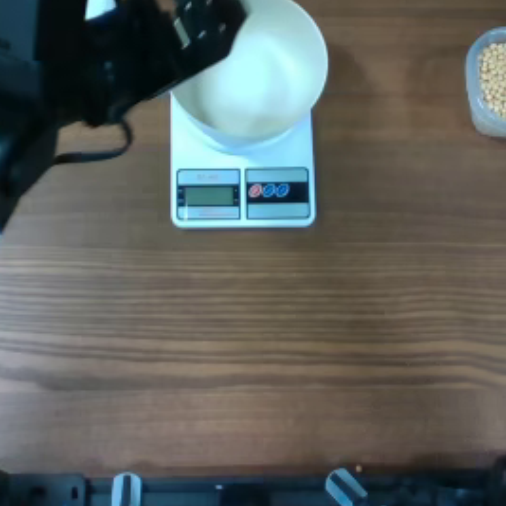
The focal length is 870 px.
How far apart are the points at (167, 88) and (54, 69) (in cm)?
9.2
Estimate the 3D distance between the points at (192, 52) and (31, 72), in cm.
13.6
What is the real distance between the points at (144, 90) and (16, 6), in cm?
14.5
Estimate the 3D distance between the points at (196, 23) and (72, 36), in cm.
10.1
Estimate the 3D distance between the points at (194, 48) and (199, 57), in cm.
0.7
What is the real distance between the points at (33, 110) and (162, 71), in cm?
11.3
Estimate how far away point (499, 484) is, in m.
0.708
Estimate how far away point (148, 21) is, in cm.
57.3
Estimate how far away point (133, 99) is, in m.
0.605
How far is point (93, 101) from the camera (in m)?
0.556
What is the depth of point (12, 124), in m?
0.461
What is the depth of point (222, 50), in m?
0.576
